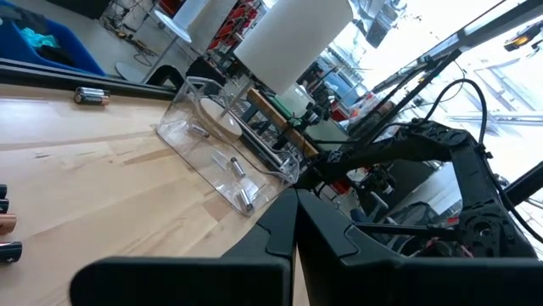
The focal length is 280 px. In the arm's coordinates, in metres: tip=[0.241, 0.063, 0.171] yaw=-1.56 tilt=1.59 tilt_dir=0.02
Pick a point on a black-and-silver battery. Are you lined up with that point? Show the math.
Black-and-silver battery: at (13, 249)
Where the gripper would land, going straight down: below the picture
Offset right in the picture ≈ -0.096 m
Offset up in the picture ≈ 0.063 m
Picture right, in the arm's axes = (cos(yaw), sin(yaw)) = (cos(-1.56), sin(-1.56)) = (0.011, -1.000)
Picture up, in the arm's axes = (-sin(yaw), cos(yaw)) = (1.000, 0.011)
Move = offset right · picture right + offset up · picture up = -0.096 · (0.011, -1.000) + 0.063 · (1.000, 0.011) = (0.062, 0.097) m
Target = tip + move = (0.241, 0.063) + (0.062, 0.097) = (0.303, 0.160) m
Distance to move = √(0.062² + 0.097²) = 0.115 m
Lined up (within 0.02 m)? 0.115 ≥ 0.02, so no
